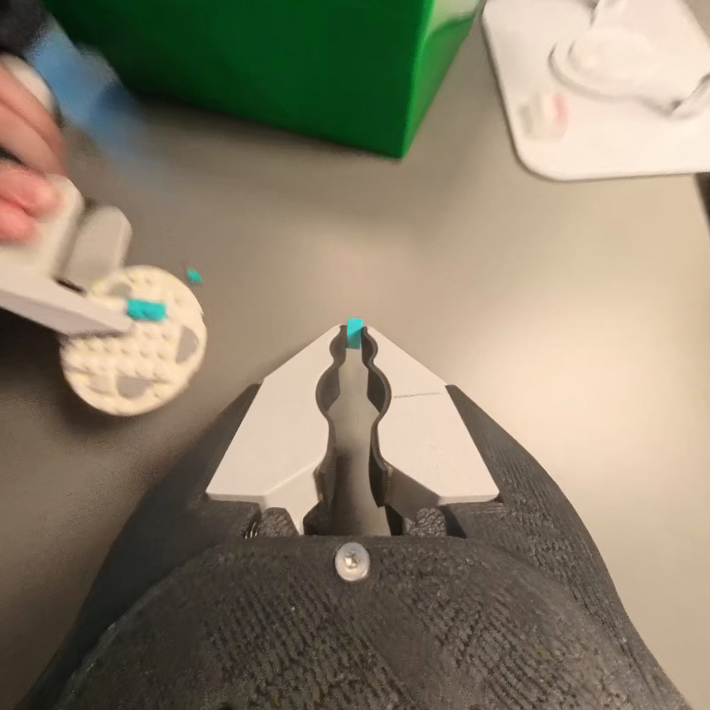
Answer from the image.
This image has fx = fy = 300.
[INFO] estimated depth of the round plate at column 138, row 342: 4.9 inches
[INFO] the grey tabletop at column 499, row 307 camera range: 7.2 inches
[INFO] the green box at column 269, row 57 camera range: 7.4 inches
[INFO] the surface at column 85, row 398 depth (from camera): 5.0 inches
